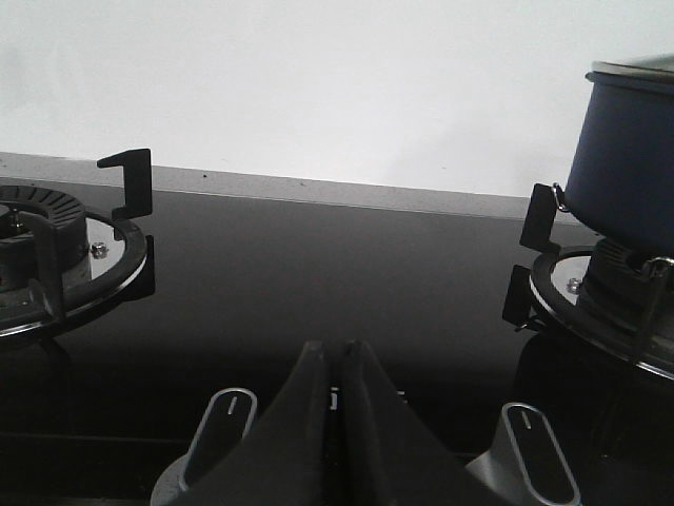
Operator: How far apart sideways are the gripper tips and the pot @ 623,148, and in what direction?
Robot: Just about 153 mm to the right.
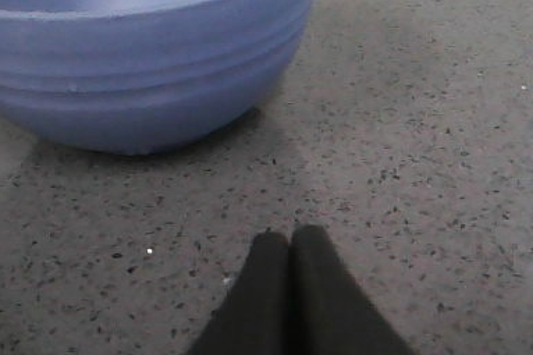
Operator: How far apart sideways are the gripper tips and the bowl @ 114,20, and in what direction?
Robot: Just about 50 mm to the left.
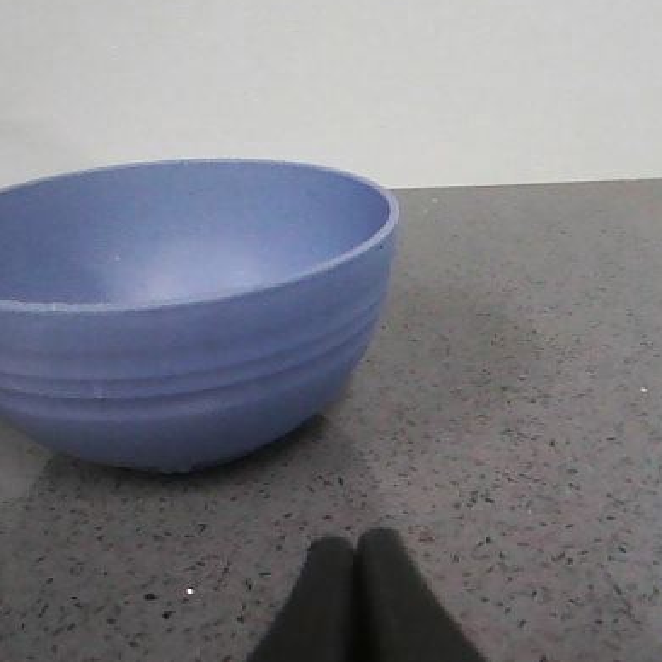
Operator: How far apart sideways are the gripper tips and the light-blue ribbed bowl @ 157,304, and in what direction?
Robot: Just about 47 mm to the left.
